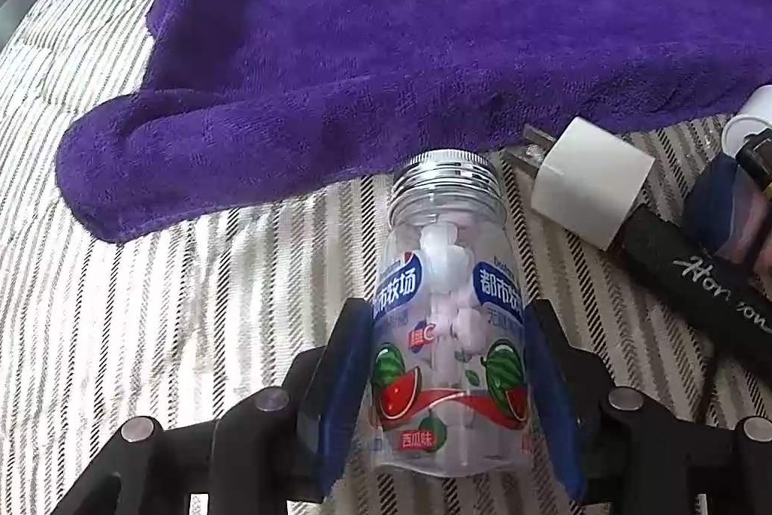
1. Locate the white charger and estimate the distance from the camera (cm).
(594, 180), 12 cm
2. Find the black Horizon tube. Give the pixel, then the depth in cm.
(718, 301), 12 cm
3. At which pixel can you see a purple towel, and how far away, in cm?
(492, 34), 19 cm
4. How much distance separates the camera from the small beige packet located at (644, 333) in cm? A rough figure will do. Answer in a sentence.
I can't tell, because I don't see any small beige packet.
